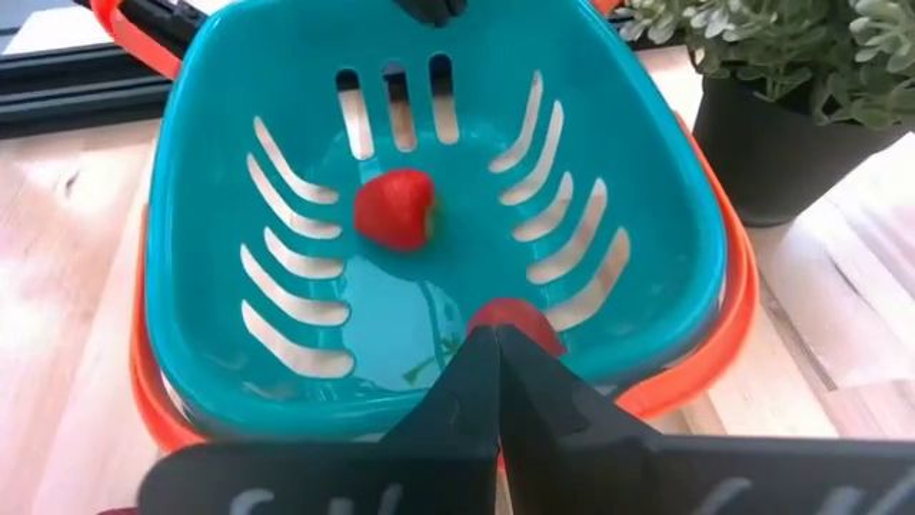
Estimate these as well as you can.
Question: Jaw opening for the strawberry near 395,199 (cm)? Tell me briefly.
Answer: It's about 4.0 cm across.

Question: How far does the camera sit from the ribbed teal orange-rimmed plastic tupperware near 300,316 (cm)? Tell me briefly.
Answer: The depth is 21.5 cm.

